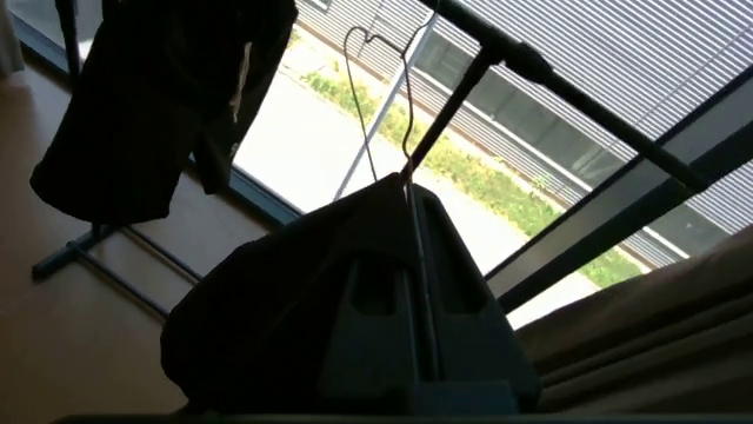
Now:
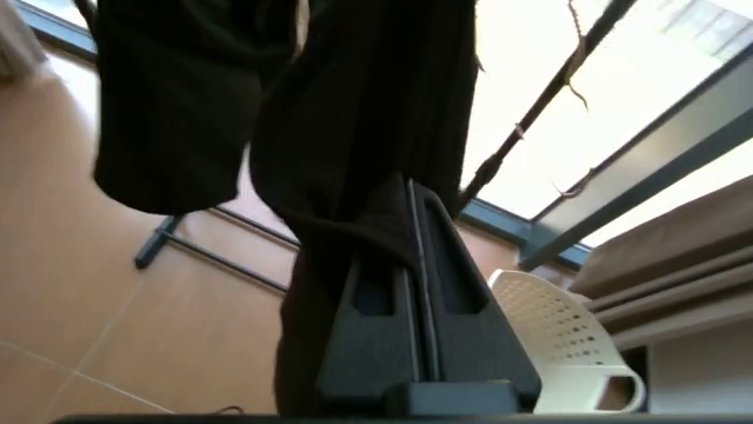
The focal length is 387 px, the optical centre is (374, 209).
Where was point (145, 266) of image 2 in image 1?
[43, 278]
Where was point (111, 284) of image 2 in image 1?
out of view
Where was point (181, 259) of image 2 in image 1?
[85, 278]
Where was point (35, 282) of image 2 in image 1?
out of view
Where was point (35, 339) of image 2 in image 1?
out of view
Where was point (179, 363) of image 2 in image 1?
[39, 385]
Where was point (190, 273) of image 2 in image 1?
[89, 293]
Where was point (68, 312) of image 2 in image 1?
out of view
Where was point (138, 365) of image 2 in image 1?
out of view
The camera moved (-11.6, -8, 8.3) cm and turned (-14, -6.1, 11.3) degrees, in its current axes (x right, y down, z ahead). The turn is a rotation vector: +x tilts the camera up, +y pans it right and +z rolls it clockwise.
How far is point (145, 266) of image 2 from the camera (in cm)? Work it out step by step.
In image 1: (43, 278)
Lens distortion: too large to triangulate
Depth by eye ≈ 108.1 cm
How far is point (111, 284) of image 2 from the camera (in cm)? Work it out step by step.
In image 1: out of view, so can't triangulate
Depth by eye ≈ 103.6 cm
